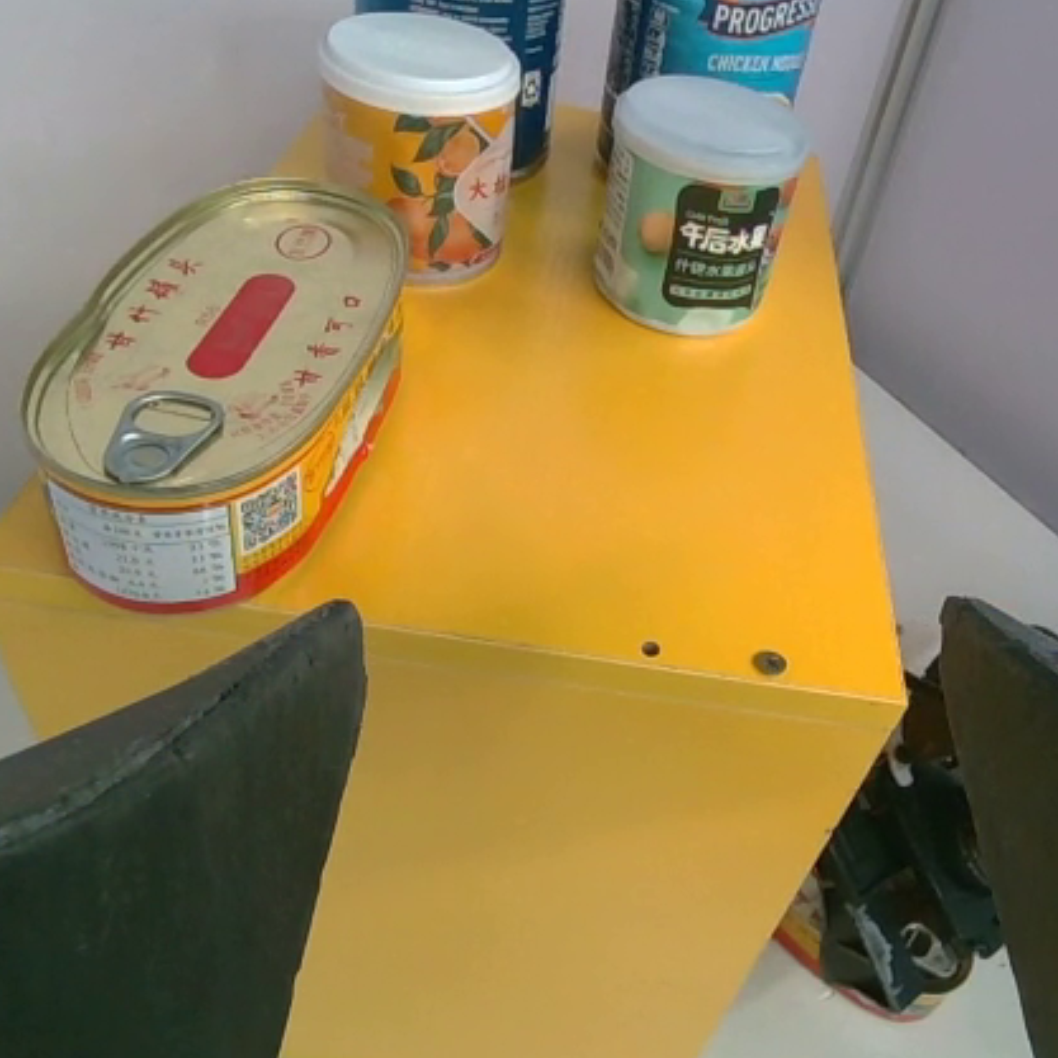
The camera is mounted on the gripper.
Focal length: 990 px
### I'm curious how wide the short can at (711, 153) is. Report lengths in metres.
0.063 m.

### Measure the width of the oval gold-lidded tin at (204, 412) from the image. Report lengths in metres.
0.076 m.

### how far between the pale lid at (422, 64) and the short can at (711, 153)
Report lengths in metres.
0.098 m.

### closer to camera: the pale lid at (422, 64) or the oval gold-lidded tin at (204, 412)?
The oval gold-lidded tin.

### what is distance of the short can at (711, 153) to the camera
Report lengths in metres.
0.320 m.

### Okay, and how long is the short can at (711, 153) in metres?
0.089 m.

